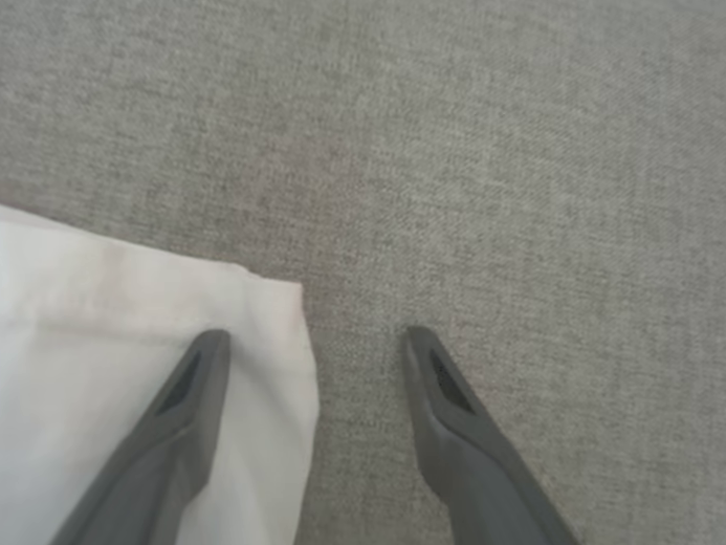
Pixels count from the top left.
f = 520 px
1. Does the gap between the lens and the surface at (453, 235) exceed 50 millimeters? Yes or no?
yes
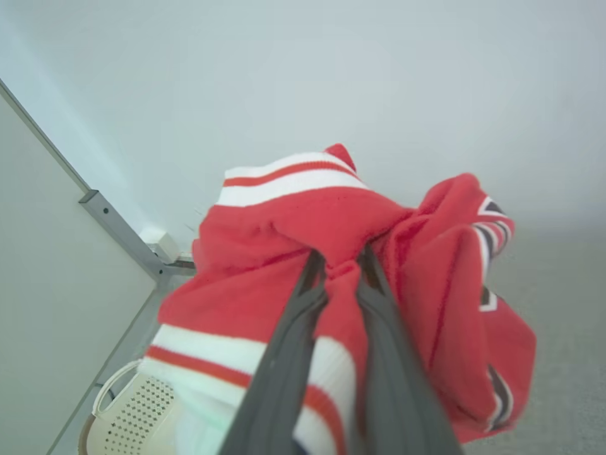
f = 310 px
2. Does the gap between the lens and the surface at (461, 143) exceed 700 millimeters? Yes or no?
no
